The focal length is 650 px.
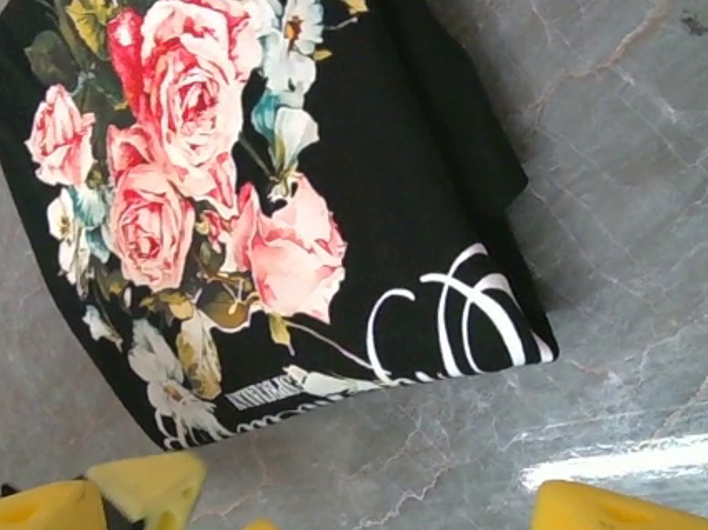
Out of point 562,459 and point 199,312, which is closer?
point 562,459

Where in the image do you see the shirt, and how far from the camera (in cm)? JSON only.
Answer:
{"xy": [257, 157], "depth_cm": 23.4}

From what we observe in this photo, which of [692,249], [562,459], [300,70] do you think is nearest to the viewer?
[692,249]

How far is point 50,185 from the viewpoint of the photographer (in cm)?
32.6

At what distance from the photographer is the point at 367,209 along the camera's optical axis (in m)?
0.210

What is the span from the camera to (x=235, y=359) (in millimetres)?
261

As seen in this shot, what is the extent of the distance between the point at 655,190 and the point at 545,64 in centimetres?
5.0

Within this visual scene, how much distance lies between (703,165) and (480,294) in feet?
0.232

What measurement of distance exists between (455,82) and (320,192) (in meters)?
0.056

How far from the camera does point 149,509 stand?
0.694ft

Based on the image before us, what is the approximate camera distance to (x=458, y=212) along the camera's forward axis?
0.196 m

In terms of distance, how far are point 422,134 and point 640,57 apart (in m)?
0.064

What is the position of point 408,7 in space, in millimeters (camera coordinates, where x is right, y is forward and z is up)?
(17, 206, 81)

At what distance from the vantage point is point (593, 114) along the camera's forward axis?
19.9cm

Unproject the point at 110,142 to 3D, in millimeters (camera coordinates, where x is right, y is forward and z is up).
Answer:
(-110, 289, 55)

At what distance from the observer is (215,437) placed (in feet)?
1.033

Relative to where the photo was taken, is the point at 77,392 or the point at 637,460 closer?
the point at 637,460

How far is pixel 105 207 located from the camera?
0.981ft
